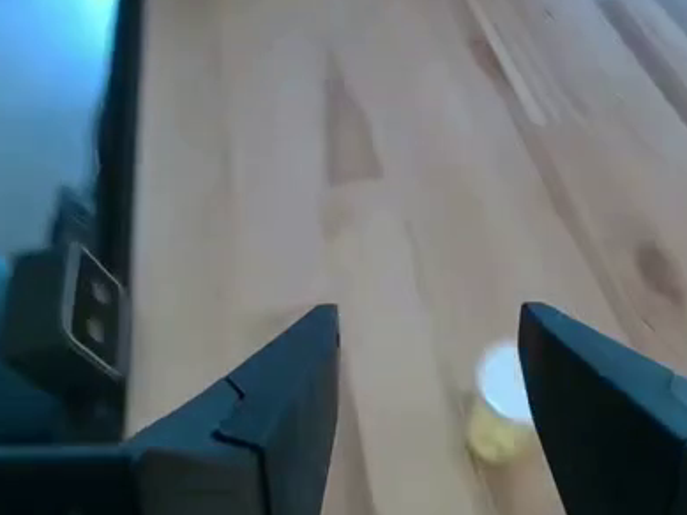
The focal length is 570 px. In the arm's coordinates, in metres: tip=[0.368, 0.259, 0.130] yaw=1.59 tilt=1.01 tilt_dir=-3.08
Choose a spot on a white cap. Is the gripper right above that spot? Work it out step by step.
White cap: at (500, 383)
Where the gripper would land: (433, 492)
Offset right in the image ~ 0.021 m
Offset up in the image ~ 0.019 m
Image right, in the arm's axes = (cos(yaw), sin(yaw)) = (cos(1.59), sin(1.59)) = (-0.019, 1.000)
Image up, in the arm's axes = (-sin(yaw), cos(yaw)) = (-1.000, -0.019)
Move = offset right * image right + offset up * image up = 0.021 * (-0.019, 1.000) + 0.019 * (-1.000, -0.019) = (-0.019, 0.021) m
New position = tip + move = (0.368, 0.259) + (-0.019, 0.021) = (0.349, 0.280) m
Distance to move = sqrt((-0.019)**2 + 0.021**2) = 0.028 m
Lined up (within 0.02 m)? 0.028 >= 0.02, so no
